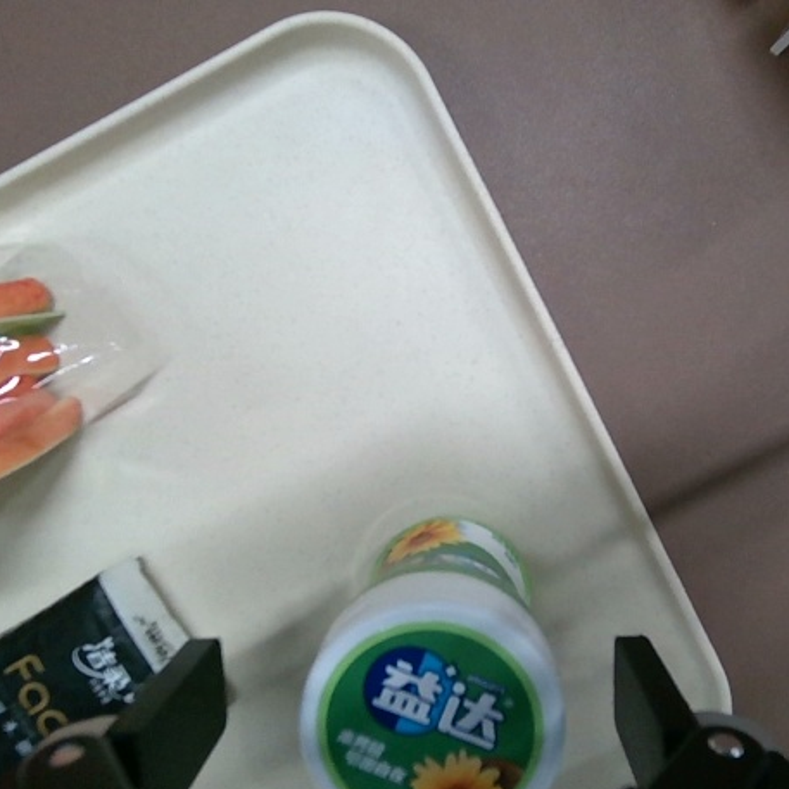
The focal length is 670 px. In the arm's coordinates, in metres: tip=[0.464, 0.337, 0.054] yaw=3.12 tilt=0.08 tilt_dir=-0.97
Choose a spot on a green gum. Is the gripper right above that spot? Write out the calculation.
Green gum: at (430, 708)
Going straight down, the gripper lands at: (425, 643)
Offset right in the image: about 0.004 m
Offset up in the image: about -0.004 m
Image right, in the arm's axes = (cos(yaw), sin(yaw)) = (cos(3.12), sin(3.12)) = (-1.000, 0.022)
Image up, in the arm's axes = (-sin(yaw), cos(yaw)) = (-0.022, -1.000)
Move = offset right * image right + offset up * image up = 0.004 * (-1.000, 0.022) + (-0.004) * (-0.022, -1.000) = (-0.004, 0.004) m
Goal = tip + move = (0.464, 0.337) + (-0.004, 0.004) = (0.460, 0.341) m
Distance to move = sqrt((-0.004)^2 + 0.004^2) = 0.006 m
Lined up (within 0.02 m)? 0.006 < 0.02, so yes
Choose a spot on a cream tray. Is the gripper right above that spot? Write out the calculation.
Cream tray: at (306, 311)
Going straight down, the gripper lands at: (425, 643)
Offset right in the image: about -0.042 m
Offset up in the image: about 0.083 m
Image right, in the arm's axes = (cos(yaw), sin(yaw)) = (cos(3.12), sin(3.12)) = (-1.000, 0.022)
Image up, in the arm's axes = (-sin(yaw), cos(yaw)) = (-0.022, -1.000)
Move = offset right * image right + offset up * image up = -0.042 * (-1.000, 0.022) + 0.083 * (-0.022, -1.000) = (0.040, -0.084) m
Goal = tip + move = (0.464, 0.337) + (0.040, -0.084) = (0.504, 0.253) m
Distance to move = sqrt(0.040^2 + (-0.084)^2) = 0.093 m
Lined up (within 0.02 m)? 0.093 >= 0.02, so no
